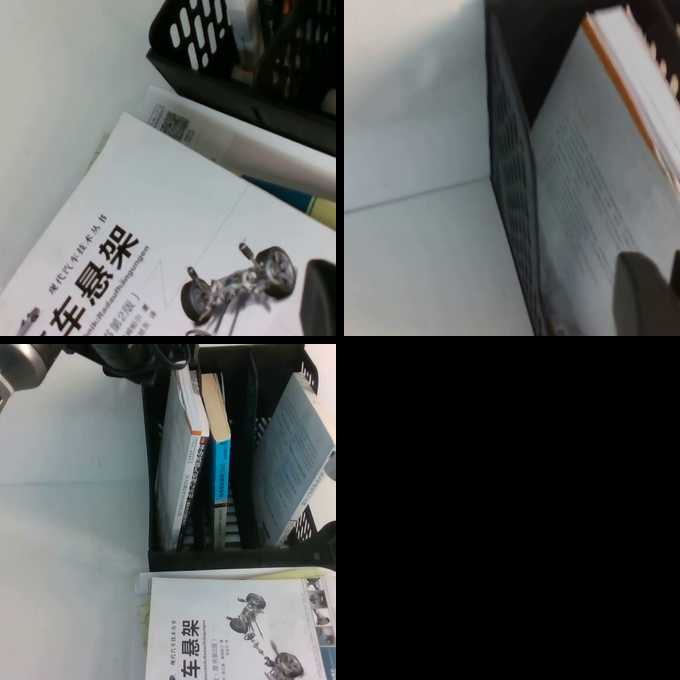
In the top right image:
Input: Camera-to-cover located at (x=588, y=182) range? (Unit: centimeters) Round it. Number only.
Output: 28
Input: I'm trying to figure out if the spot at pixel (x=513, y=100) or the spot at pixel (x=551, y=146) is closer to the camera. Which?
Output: spot at pixel (x=513, y=100)
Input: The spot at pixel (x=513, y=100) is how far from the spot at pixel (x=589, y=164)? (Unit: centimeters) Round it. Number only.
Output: 8
